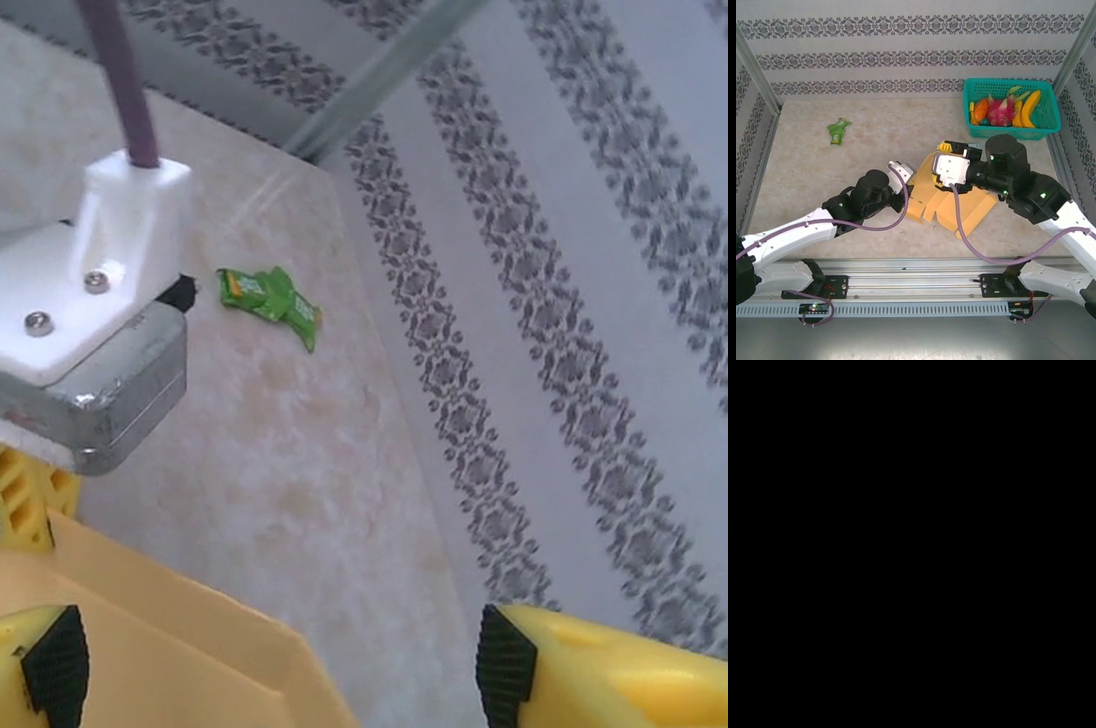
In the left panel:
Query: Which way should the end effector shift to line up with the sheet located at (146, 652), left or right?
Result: My answer: left.
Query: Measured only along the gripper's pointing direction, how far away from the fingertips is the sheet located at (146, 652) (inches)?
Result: 4.2 inches.
